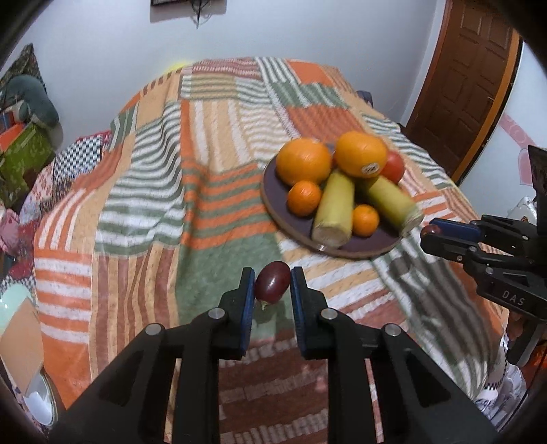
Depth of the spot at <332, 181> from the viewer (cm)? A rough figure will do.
roughly 22 centimeters

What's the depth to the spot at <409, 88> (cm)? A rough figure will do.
roughly 147 centimeters

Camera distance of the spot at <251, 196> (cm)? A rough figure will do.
roughly 24 centimeters

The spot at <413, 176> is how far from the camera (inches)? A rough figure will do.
roughly 12 inches

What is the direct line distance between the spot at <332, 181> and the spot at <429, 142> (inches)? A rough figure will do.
roughly 84 inches

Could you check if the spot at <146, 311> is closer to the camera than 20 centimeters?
yes

